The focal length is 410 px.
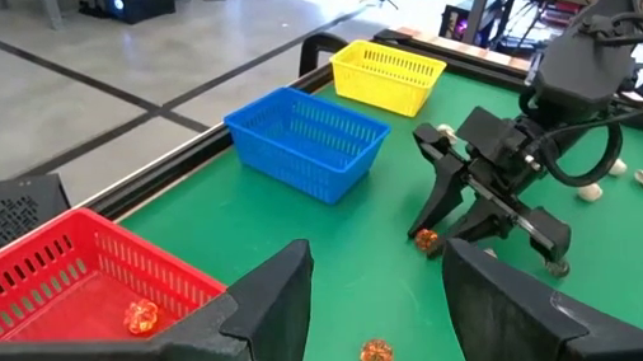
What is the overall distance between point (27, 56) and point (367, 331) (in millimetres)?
2737

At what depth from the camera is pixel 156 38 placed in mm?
2728

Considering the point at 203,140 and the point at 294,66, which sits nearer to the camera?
the point at 203,140

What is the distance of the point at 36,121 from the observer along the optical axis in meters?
1.84

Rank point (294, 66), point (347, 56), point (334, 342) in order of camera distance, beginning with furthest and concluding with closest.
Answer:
point (294, 66)
point (347, 56)
point (334, 342)

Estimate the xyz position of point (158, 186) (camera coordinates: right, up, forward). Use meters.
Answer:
(-0.166, -0.006, 0.426)

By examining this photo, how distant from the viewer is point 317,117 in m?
0.51

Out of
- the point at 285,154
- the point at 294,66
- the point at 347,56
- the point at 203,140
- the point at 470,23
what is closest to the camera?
the point at 285,154

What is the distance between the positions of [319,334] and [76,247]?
0.20m

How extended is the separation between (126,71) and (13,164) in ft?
2.93

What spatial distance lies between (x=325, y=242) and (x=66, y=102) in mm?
2053

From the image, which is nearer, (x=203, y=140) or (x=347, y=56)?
(x=203, y=140)

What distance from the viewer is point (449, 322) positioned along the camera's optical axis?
326 mm

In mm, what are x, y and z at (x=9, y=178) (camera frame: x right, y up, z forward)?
(-1130, 6, 1530)

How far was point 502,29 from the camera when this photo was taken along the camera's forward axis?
9.140 ft

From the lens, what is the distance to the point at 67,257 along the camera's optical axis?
1.030 ft

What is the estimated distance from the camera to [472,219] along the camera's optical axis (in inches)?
15.12

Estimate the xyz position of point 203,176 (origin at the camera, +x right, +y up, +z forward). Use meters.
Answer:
(-0.126, 0.005, 0.449)

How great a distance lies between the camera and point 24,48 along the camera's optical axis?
2.41m

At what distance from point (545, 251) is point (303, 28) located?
306.2cm

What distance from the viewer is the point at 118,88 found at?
2142mm

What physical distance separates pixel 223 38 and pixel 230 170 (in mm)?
2623

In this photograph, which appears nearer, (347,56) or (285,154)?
(285,154)
